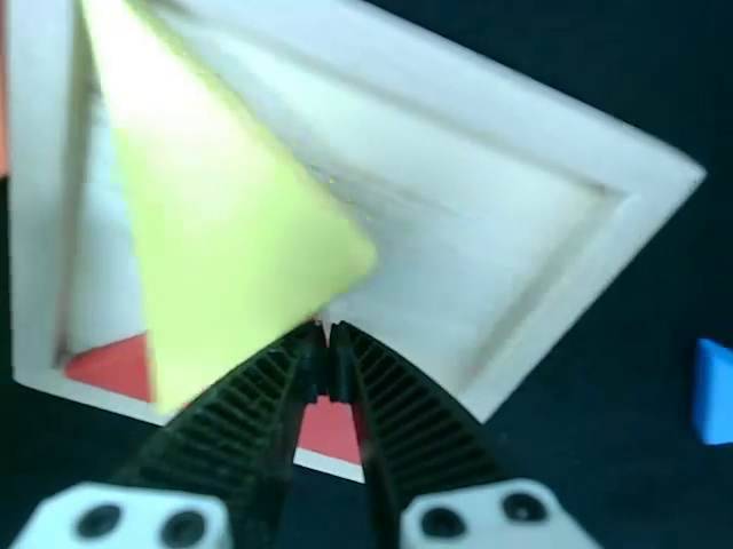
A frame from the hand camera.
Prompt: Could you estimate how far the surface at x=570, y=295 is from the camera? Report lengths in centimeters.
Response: around 12.1 centimeters

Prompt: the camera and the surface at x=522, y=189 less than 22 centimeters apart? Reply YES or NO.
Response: YES

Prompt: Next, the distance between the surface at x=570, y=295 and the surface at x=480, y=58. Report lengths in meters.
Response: around 0.059 meters

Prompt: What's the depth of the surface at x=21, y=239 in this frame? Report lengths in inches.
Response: around 4.6 inches

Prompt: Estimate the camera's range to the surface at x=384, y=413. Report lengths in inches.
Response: around 3.8 inches

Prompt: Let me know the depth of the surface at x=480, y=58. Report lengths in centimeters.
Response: around 9.1 centimeters

